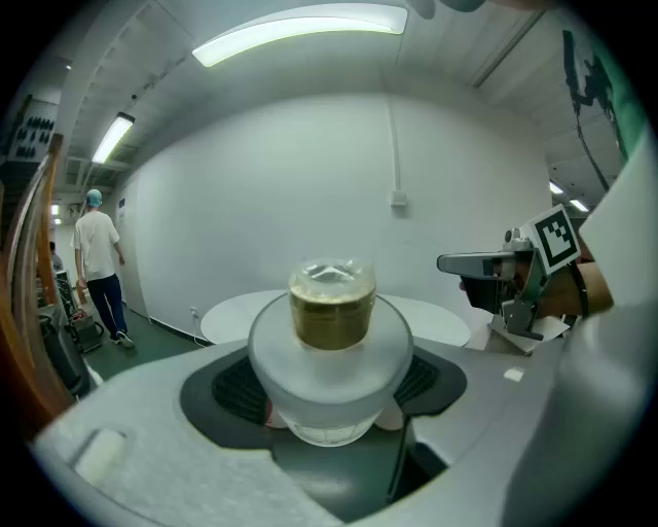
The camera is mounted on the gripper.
Input: What's the camera's distance to the point at [428, 286]? Roughly is fine. Reply in plain English.
Output: About 94 cm.
Input: How far into the scene is the point at [423, 244], counting from the camera? Roughly is fine. Reply in plain English.
Output: The point at [423, 244] sits about 91 cm away.
Input: How far back from the lens is the point at [228, 188]? Roughly is fine. Reply in plain English.
Output: Approximately 99 cm.
